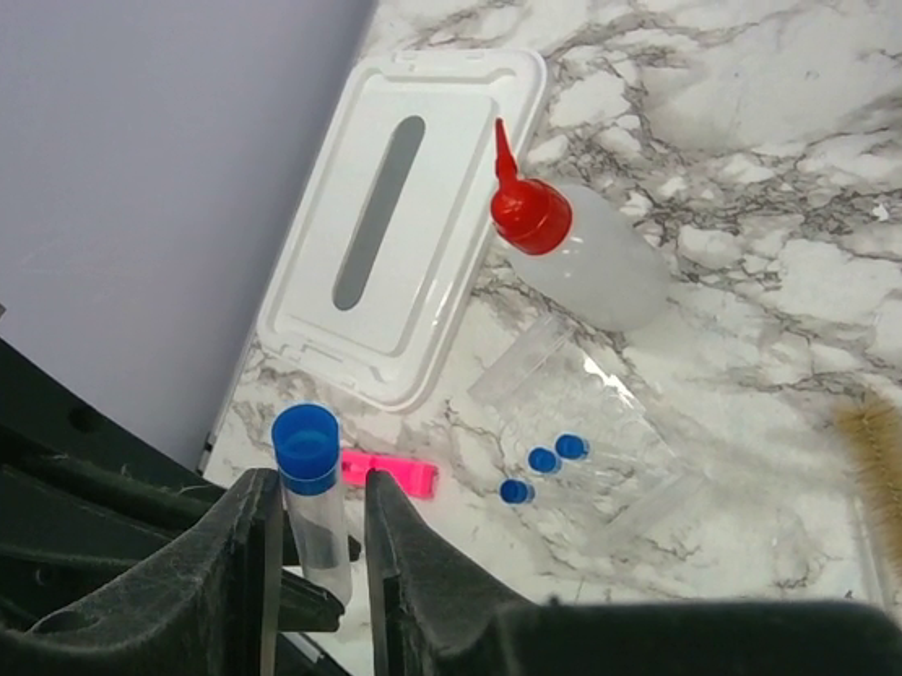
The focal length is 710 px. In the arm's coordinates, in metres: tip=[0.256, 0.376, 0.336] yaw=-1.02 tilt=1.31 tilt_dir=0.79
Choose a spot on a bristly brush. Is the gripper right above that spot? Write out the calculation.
Bristly brush: pixel (901, 507)
Spot straight below the gripper: (322, 483)
Error right in the picture ≈ 0.076 m
Error up in the picture ≈ 0.024 m (measured parallel to the ground, though from here the point appears below the landing spot)
Picture right, in the arm's axes = (cos(yaw), sin(yaw)) = (cos(-1.02), sin(-1.02)) = (0.523, -0.852)
Picture up, in the arm's axes = (-sin(yaw), cos(yaw)) = (0.852, 0.523)
Move = error right × picture right + error up × picture up = 0.076 × (0.523, -0.852) + 0.024 × (0.852, 0.523) = (0.060, -0.052) m
Goal = tip + move = (0.256, 0.376) + (0.060, -0.052) = (0.316, 0.324) m
Length of the move = √(0.060² + (-0.052)²) = 0.079 m
Lined up (within 0.02 m)? 0.079 ≥ 0.02, so no
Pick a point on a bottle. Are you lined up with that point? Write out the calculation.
Bottle: pixel (579, 255)
Spot straight below the gripper: (322, 483)
Error right in the picture ≈ -0.022 m (measured parallel to the ground, though from here the point appears right of the landing spot)
Error up in the picture ≈ 0.154 m
Picture right, in the arm's axes = (cos(yaw), sin(yaw)) = (cos(-1.02), sin(-1.02)) = (0.523, -0.852)
Picture up, in the arm's axes = (-sin(yaw), cos(yaw)) = (0.852, 0.523)
Move = error right × picture right + error up × picture up = -0.022 × (0.523, -0.852) + 0.154 × (0.852, 0.523) = (0.120, 0.099) m
Goal = tip + move = (0.256, 0.376) + (0.120, 0.099) = (0.376, 0.475) m
Length of the move = √(0.120² + 0.099²) = 0.156 m
Lined up (within 0.02 m)? 0.156 ≥ 0.02, so no
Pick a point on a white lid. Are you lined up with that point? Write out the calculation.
White lid: pixel (387, 236)
Spot straight below the gripper: (322, 483)
Error right in the picture ≈ -0.206 m (measured parallel to the ground, though from here the point appears right of the landing spot)
Error up in the picture ≈ 0.280 m
Picture right, in the arm's axes = (cos(yaw), sin(yaw)) = (cos(-1.02), sin(-1.02)) = (0.523, -0.852)
Picture up, in the arm's axes = (-sin(yaw), cos(yaw)) = (0.852, 0.523)
Move = error right × picture right + error up × picture up = -0.206 × (0.523, -0.852) + 0.280 × (0.852, 0.523) = (0.131, 0.322) m
Goal = tip + move = (0.256, 0.376) + (0.131, 0.322) = (0.387, 0.698) m
Length of the move = √(0.131² + 0.322²) = 0.348 m
Lined up (within 0.02 m)? 0.348 ≥ 0.02, so no
